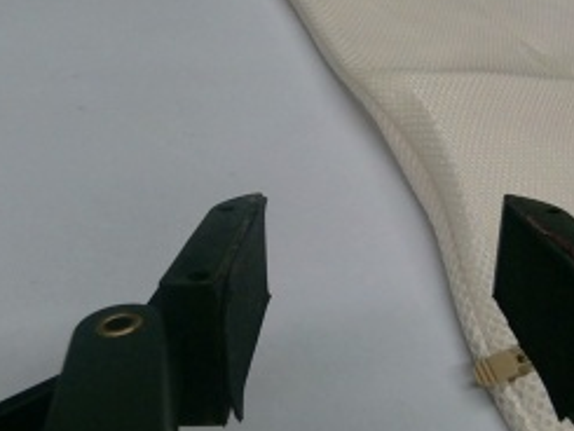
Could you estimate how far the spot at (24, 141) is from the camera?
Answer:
Around 9.0 inches.
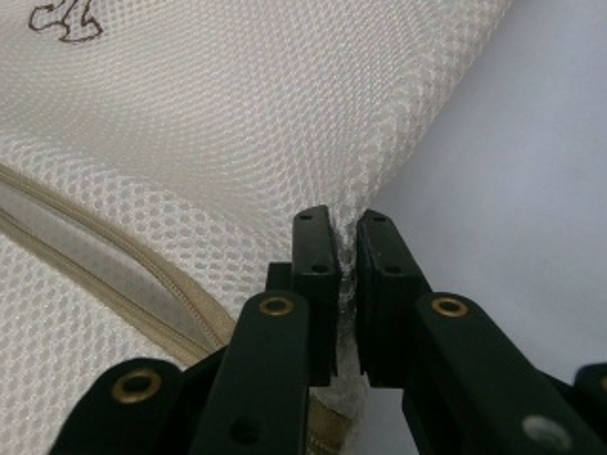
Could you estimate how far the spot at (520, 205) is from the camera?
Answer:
Around 5.2 inches.
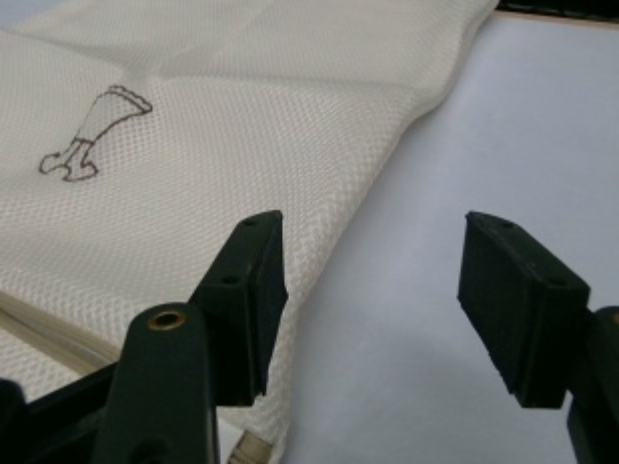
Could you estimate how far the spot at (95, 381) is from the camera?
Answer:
Around 2.8 inches.
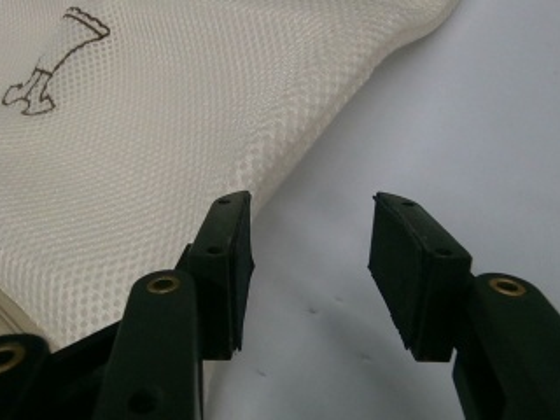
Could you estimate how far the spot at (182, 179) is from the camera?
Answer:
Around 6.6 inches.
